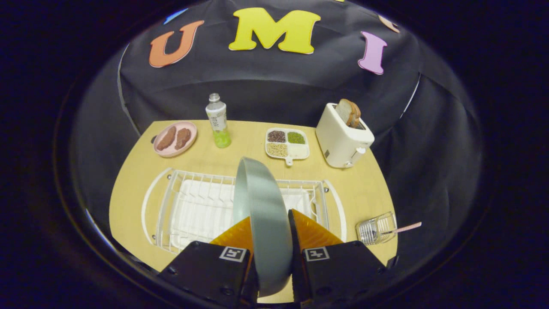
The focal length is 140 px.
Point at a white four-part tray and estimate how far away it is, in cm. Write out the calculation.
Location: (287, 143)
Edges: (264, 145), (308, 149)
Size in pixels = sqrt((308 - 264)^2 + (149 - 145)^2) = 44 px
True size ≈ 17.0 cm
Distance from the camera = focal length * true size / size in pixels = 140 * 17.0 / 44 = 54.1 cm
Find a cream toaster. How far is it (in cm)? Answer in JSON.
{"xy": [343, 137], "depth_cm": 38.3}
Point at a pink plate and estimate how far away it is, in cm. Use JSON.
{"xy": [174, 138], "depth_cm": 46.4}
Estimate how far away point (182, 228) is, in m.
0.246
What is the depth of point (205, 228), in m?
0.268
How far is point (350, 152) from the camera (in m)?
0.406
